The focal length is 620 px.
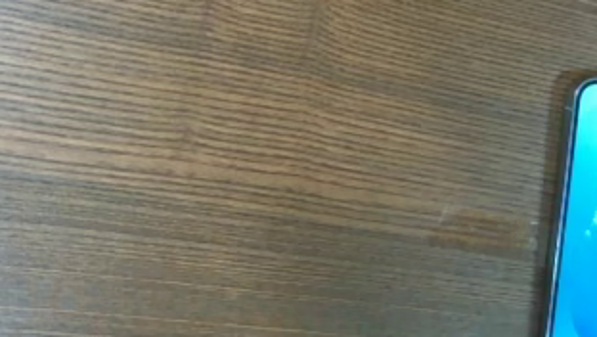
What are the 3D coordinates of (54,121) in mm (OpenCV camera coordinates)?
(-81, -16, 218)

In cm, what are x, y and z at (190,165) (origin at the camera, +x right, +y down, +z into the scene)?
(-3.8, -0.1, 22.7)

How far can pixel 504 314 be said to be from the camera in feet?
0.849

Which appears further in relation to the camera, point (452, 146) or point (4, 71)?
point (452, 146)

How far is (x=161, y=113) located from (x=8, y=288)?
8.2cm

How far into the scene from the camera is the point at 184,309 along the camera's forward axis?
0.784 ft

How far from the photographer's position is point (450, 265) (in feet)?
0.819

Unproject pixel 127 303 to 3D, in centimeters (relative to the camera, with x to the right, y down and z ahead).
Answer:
(-6.2, 5.0, 23.6)

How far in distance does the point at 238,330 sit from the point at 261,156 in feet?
0.227

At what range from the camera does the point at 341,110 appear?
0.229 m

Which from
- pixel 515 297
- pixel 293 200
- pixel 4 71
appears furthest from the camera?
pixel 515 297

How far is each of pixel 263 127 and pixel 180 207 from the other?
4.2cm

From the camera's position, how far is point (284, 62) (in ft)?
0.732

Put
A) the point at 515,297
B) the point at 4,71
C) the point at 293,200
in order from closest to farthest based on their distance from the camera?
the point at 4,71, the point at 293,200, the point at 515,297

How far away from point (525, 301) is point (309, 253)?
98 mm

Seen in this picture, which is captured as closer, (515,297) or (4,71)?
(4,71)

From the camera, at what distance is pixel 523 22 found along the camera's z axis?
0.231 metres

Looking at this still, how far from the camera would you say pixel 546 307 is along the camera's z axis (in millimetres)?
260

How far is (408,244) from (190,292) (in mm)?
86

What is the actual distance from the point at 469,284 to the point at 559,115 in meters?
0.078

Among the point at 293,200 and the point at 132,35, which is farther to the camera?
the point at 293,200

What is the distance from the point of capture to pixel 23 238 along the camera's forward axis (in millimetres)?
225

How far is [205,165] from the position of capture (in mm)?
228
